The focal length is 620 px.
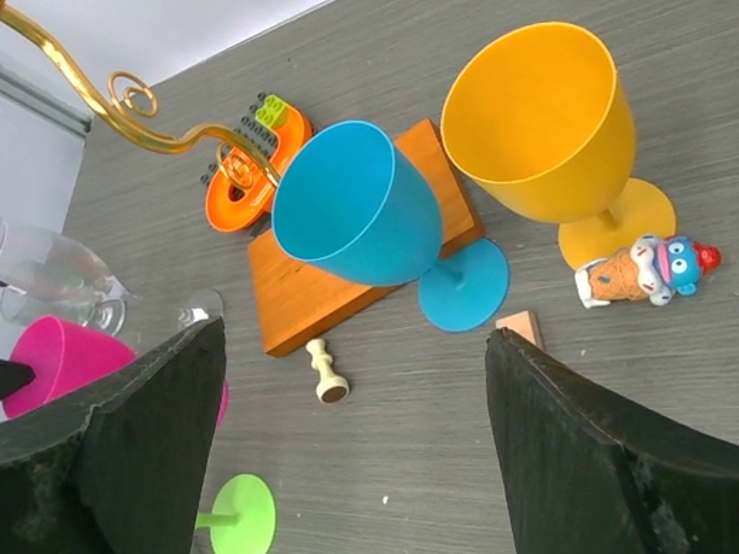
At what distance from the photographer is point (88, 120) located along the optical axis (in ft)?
3.23

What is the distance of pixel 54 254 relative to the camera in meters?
0.48

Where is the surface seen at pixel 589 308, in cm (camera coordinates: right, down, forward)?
(14.3, 2.1, 40.1)

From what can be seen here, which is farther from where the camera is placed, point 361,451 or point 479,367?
point 361,451

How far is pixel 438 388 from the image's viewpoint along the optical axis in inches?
17.52

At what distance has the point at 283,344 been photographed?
1.706ft

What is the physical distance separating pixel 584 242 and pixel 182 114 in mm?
565

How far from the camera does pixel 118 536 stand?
0.289 feet

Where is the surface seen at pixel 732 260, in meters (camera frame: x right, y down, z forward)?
(0.213, -0.010, 0.361)

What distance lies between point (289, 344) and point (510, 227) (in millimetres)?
207

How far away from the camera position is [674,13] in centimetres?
43.4

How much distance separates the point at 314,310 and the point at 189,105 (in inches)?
16.20

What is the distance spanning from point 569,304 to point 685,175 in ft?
0.36

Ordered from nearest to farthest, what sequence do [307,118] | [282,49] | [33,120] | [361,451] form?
[361,451] → [307,118] → [282,49] → [33,120]

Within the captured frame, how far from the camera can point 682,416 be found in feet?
1.15

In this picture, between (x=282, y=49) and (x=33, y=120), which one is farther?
(x=33, y=120)

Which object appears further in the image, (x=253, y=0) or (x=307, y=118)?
(x=253, y=0)

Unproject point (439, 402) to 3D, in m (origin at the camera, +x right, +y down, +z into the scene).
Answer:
(0.050, 0.090, 0.442)

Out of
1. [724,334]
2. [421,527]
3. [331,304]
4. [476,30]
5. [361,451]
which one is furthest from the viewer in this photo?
[476,30]

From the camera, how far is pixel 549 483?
9.9 centimetres

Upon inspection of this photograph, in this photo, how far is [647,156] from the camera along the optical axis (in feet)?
1.35

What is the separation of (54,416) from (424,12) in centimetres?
57.5

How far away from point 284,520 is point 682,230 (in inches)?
14.07
